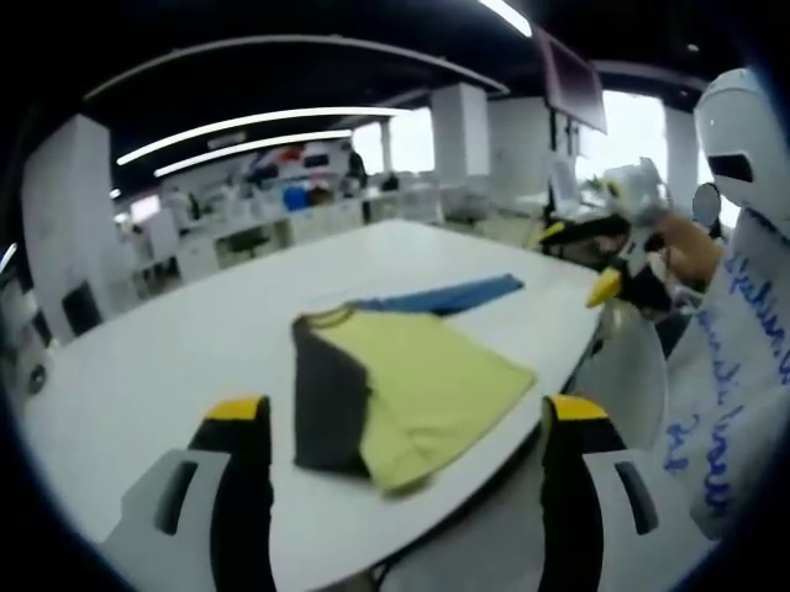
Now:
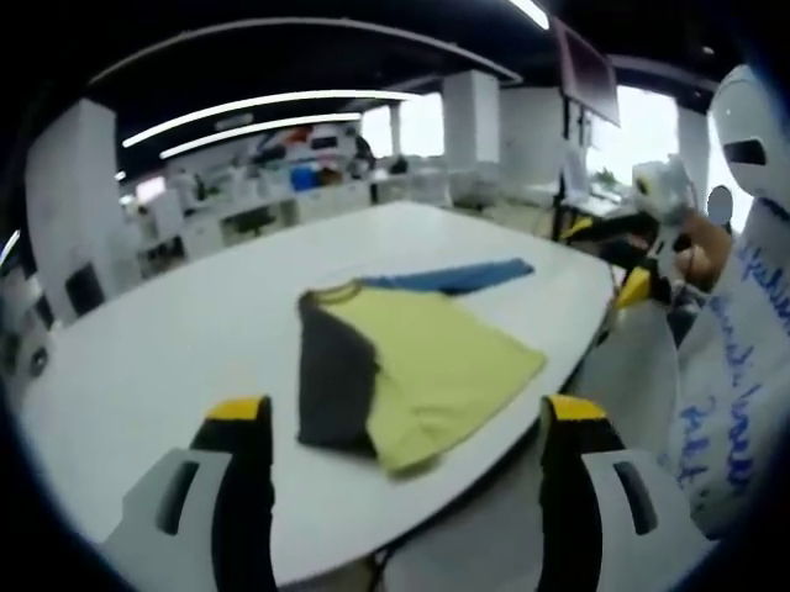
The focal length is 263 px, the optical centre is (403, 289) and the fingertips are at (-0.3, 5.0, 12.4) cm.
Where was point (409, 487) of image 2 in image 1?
[403, 506]
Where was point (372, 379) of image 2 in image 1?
[364, 402]
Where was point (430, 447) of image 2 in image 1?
[423, 467]
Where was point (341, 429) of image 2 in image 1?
[335, 452]
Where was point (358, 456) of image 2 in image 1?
[353, 477]
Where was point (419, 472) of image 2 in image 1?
[412, 492]
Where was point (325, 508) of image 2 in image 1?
[322, 527]
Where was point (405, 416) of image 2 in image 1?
[398, 437]
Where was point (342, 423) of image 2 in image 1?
[336, 446]
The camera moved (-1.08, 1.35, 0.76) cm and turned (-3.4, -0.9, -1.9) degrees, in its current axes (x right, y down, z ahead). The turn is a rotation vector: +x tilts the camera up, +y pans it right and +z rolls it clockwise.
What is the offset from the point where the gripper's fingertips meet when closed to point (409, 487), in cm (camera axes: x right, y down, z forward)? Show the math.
In image 1: (403, 506)
Lens distortion: too large to triangulate
Estimated depth ≈ 22.6 cm
Right of the camera ≈ 0.6 cm
Down from the camera ≈ 21.6 cm
From the fingertips = (right, down, depth) - fingertips = (0.6, 21.6, 22.6) - (-0.3, 5.0, 12.4) = (0.9, 16.6, 10.2) cm
Between the fingers? no
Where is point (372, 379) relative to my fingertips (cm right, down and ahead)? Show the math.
In image 1: (364, 402)
Lens distortion: small
With the camera's turn undone = (364, 402) rotated by (3.4, 0.9, 1.9) degrees = (366, 382)
Parallax in x = 366 - 372 = -6 px, too small to triangulate
Estimated depth ≈ 35.1 cm
Right of the camera ≈ -4.4 cm
Down from the camera ≈ 12.6 cm
From the fingertips = (right, down, depth) - fingertips = (-4.4, 12.6, 35.1) - (-0.3, 5.0, 12.4) = (-4.1, 7.6, 22.7) cm
Between the fingers? no
